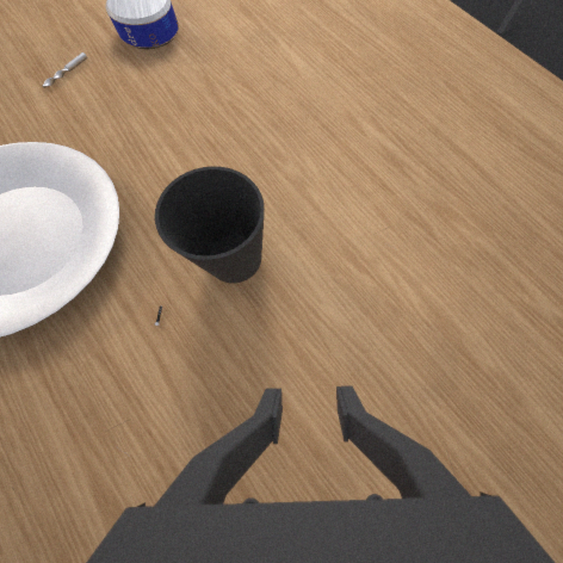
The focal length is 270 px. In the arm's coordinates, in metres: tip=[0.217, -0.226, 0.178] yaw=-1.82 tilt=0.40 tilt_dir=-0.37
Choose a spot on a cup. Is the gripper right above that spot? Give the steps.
Cup: at (214, 221)
Going straight down, the gripper lands at: (303, 389)
Offset right in the image ≈ -0.086 m
Offset up in the image ≈ 0.161 m
Image right, in the arm's axes = (cos(yaw), sin(yaw)) = (cos(-1.82), sin(-1.82)) = (-0.247, -0.969)
Image up, in the arm's axes = (-sin(yaw), cos(yaw)) = (0.969, -0.247)
Move = offset right × image right + offset up × image up = -0.086 × (-0.247, -0.969) + 0.161 × (0.969, -0.247) = (0.177, 0.044) m
New position = tip + move = (0.217, -0.226) + (0.177, 0.044) = (0.394, -0.182) m
Length of the move = √(0.177² + 0.044²) = 0.182 m
Lined up (within 0.02 m)? 0.182 ≥ 0.02, so no
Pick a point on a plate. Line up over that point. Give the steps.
Plate: at (12, 237)
Going straight down, the gripper lands at: (303, 389)
Offset right in the image ≈ -0.303 m
Offset up in the image ≈ 0.159 m
Image right, in the arm's axes = (cos(yaw), sin(yaw)) = (cos(-1.82), sin(-1.82)) = (-0.247, -0.969)
Image up, in the arm's axes = (-sin(yaw), cos(yaw)) = (0.969, -0.247)
Move = offset right × image right + offset up × image up = -0.303 × (-0.247, -0.969) + 0.159 × (0.969, -0.247) = (0.229, 0.254) m
New position = tip + move = (0.217, -0.226) + (0.229, 0.254) = (0.446, 0.028) m
Length of the move = √(0.229² + 0.254²) = 0.342 m
Lined up already (within 0.02 m)? 0.342 ≥ 0.02, so no
